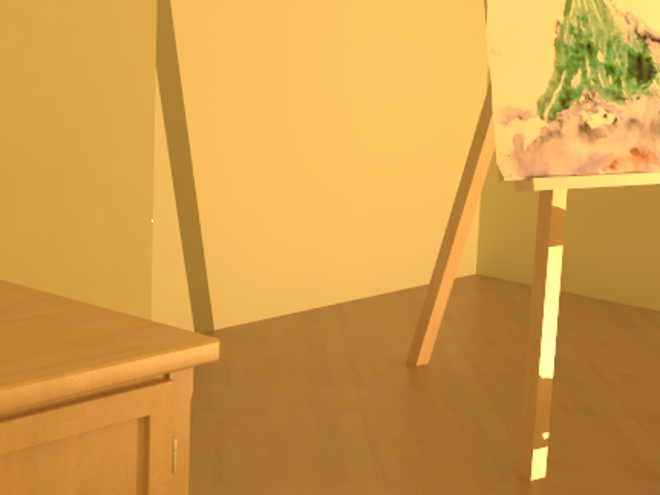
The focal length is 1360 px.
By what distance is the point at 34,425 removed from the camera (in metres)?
1.54

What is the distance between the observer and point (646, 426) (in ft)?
12.3

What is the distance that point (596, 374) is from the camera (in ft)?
14.0

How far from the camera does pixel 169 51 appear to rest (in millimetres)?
4346

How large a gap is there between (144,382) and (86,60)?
34.6 inches

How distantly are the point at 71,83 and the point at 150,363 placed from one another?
867 mm

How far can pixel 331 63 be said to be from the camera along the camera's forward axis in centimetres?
491

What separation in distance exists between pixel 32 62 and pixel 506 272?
362 centimetres

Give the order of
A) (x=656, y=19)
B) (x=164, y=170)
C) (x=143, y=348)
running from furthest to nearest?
(x=164, y=170) → (x=656, y=19) → (x=143, y=348)

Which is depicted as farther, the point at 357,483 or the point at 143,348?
the point at 357,483

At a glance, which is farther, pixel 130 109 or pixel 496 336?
pixel 496 336

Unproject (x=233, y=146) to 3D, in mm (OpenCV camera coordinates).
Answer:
(-319, -339, 4614)

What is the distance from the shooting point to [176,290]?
4526 mm

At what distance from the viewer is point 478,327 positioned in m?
4.85

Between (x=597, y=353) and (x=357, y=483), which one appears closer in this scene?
(x=357, y=483)

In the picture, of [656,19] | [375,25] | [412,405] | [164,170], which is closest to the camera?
[656,19]

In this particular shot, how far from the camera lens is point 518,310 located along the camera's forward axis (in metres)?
5.13

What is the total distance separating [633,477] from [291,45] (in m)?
2.09

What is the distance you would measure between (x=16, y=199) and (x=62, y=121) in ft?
0.51

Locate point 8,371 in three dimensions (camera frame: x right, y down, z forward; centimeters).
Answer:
(-35, 14, 154)

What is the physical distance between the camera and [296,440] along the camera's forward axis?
3564 millimetres

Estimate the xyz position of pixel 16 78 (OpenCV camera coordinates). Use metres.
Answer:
(-0.51, -0.27, 2.28)

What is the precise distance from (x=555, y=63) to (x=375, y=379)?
127cm
